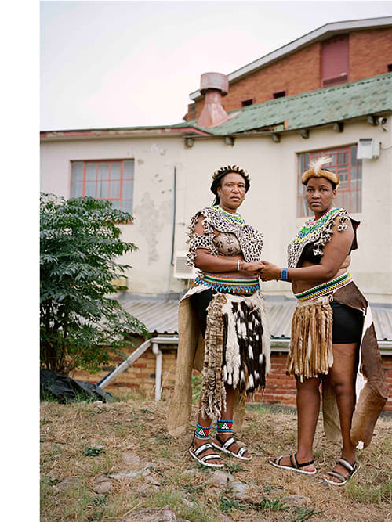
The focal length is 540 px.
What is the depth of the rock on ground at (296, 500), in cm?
276.0
